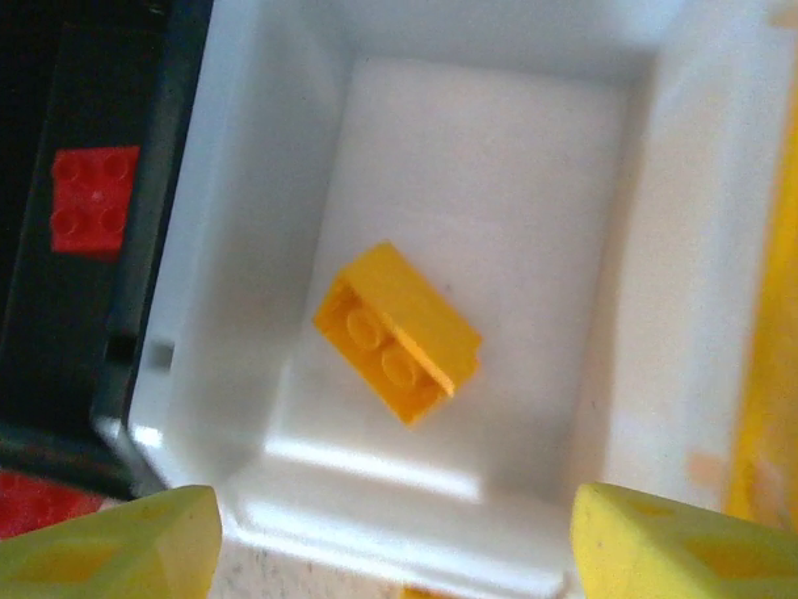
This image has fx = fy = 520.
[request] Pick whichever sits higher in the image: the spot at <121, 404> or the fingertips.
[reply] The spot at <121, 404>.
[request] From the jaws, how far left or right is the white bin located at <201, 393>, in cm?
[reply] 4.8 cm left.
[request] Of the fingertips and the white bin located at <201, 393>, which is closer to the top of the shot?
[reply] The white bin located at <201, 393>.
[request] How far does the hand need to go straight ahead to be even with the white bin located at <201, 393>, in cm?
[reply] Approx. 3.9 cm.
